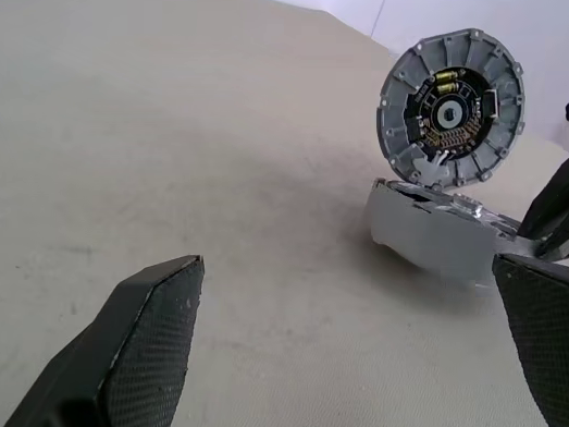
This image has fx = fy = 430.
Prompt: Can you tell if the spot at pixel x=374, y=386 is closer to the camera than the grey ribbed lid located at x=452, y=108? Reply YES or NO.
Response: YES

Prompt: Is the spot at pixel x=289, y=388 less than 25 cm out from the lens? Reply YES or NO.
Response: YES

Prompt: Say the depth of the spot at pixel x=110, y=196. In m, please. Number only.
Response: 0.192

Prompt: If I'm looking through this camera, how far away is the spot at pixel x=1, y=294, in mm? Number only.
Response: 136

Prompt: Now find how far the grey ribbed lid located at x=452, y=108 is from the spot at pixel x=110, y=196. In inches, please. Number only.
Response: 6.6

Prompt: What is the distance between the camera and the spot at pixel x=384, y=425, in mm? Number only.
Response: 136

